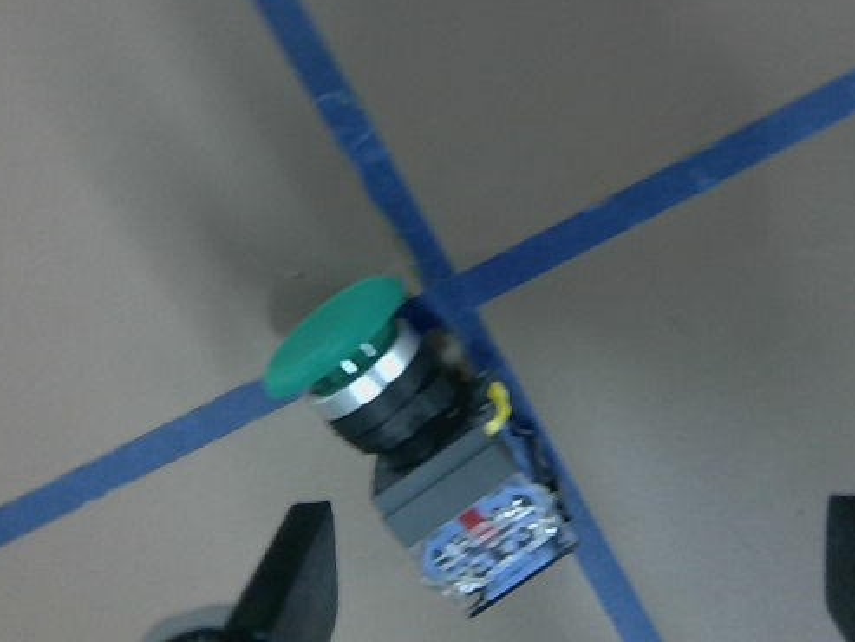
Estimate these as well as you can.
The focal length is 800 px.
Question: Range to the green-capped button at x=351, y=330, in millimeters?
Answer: 172mm, roughly.

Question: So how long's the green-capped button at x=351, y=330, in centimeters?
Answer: Maybe 3.6cm.

